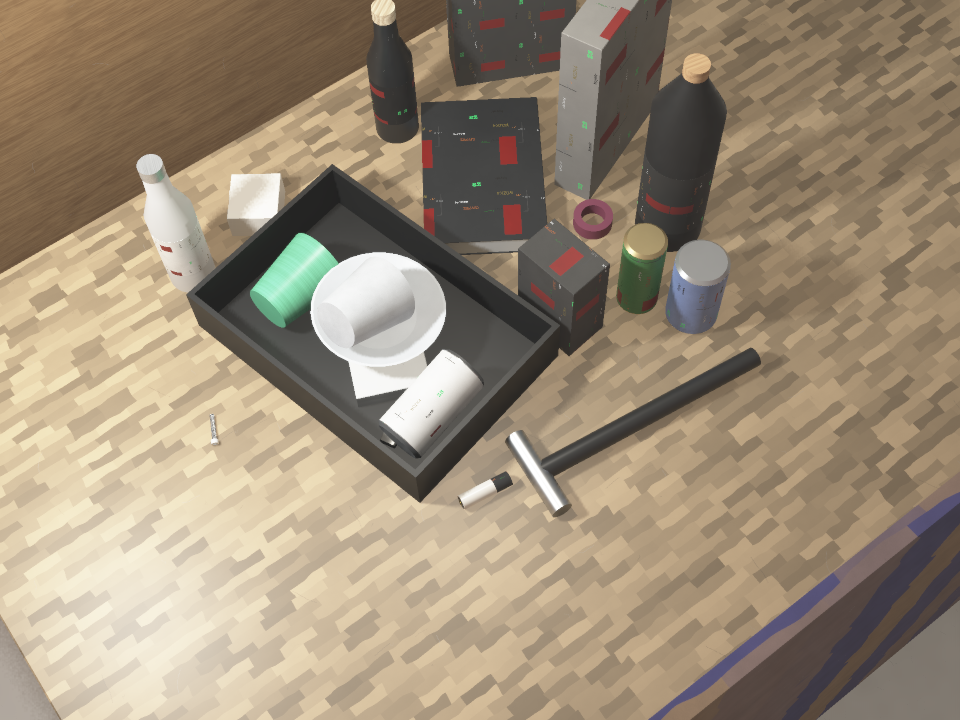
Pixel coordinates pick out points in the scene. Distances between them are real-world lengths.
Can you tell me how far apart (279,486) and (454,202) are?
17.40 inches

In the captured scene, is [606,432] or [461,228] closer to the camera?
[606,432]

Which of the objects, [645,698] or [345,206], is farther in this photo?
[345,206]

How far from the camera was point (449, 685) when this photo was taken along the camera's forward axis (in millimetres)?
1420

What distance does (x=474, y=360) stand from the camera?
1613mm

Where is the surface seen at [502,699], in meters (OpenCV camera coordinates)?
(0.025, 0.371, 1.411)

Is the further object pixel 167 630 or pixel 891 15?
pixel 891 15

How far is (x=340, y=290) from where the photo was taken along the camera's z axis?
150.8cm

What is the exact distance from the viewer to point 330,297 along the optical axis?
1.504m

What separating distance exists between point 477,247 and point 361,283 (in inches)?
8.95

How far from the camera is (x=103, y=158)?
1931 mm

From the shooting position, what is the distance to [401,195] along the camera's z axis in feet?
5.716

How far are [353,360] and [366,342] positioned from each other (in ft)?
0.142

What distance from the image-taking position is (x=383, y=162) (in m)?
1.770

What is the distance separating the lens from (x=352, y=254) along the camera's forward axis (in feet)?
5.559

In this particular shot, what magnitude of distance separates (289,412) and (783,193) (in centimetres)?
71.7

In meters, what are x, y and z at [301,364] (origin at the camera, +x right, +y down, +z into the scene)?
(-0.224, 0.006, 1.616)
